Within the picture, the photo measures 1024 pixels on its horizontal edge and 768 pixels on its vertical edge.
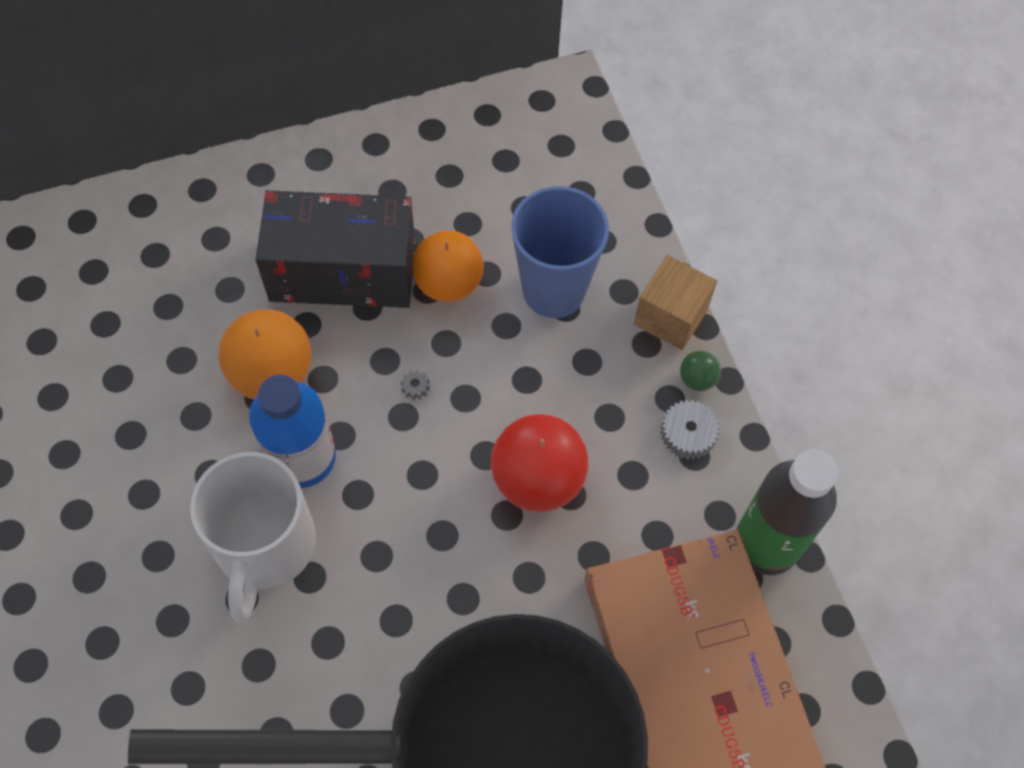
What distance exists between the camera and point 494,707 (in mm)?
917

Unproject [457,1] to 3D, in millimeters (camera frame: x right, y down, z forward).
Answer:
(-54, -376, 1219)

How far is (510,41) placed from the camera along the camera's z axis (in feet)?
4.26

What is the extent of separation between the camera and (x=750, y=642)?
91.4 cm

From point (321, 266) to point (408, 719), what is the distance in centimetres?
36.5

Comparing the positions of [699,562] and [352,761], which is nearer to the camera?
[352,761]

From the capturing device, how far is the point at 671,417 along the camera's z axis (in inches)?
39.63

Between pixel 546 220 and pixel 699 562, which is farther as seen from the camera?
pixel 546 220

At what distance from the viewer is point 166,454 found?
1001mm

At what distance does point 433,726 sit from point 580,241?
1.341ft

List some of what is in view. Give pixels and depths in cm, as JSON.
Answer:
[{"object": "ball", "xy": [700, 370], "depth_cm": 100.6}, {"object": "gear", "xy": [693, 421], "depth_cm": 100.6}]

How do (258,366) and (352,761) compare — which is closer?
(352,761)

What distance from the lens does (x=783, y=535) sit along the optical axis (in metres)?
0.88

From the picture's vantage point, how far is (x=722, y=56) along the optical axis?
2.24 metres

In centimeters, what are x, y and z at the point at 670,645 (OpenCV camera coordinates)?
(11.7, 19.2, 91.2)

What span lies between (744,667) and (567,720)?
0.14 m

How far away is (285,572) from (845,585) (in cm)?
111.6

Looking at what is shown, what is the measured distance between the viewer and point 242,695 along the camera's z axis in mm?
921
